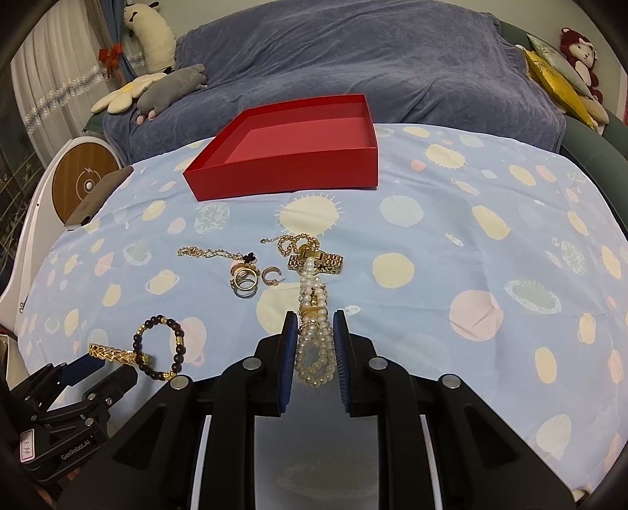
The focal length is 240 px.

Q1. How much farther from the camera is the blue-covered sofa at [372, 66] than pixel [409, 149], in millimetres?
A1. 441

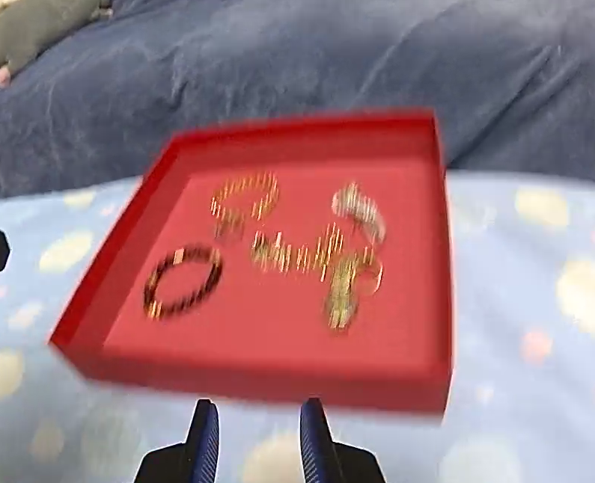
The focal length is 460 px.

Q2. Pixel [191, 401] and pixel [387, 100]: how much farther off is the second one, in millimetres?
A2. 486

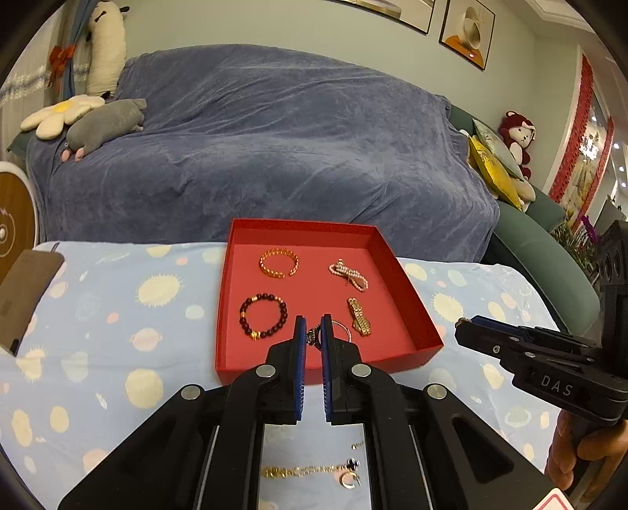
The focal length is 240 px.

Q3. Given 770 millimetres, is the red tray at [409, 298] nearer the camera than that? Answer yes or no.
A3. Yes.

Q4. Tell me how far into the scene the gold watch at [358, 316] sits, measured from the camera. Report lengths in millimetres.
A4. 309

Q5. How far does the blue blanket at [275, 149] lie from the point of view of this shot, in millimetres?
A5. 783

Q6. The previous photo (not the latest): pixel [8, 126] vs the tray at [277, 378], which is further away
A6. pixel [8, 126]

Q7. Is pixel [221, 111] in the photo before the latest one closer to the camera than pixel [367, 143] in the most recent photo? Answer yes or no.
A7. Yes.

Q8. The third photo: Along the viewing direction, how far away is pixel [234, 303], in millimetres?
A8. 294

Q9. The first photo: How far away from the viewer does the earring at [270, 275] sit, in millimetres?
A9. 208

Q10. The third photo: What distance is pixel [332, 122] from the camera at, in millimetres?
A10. 997

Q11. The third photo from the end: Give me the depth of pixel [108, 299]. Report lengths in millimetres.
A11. 213

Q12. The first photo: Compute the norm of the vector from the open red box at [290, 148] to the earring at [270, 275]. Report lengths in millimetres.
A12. 240

